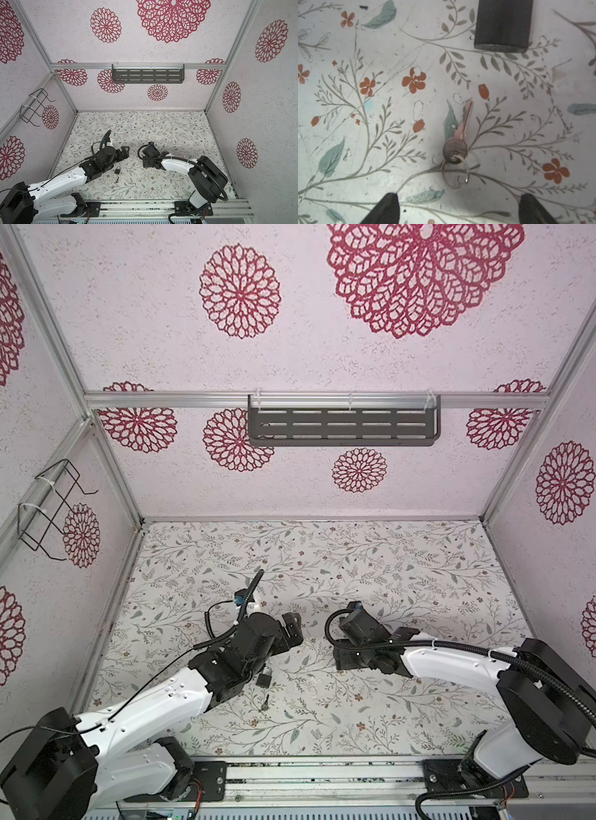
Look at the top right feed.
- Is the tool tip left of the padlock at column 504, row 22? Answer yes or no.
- yes
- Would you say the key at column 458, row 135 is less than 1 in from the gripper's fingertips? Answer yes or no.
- no
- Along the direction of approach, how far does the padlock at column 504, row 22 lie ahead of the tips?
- 0.050 m
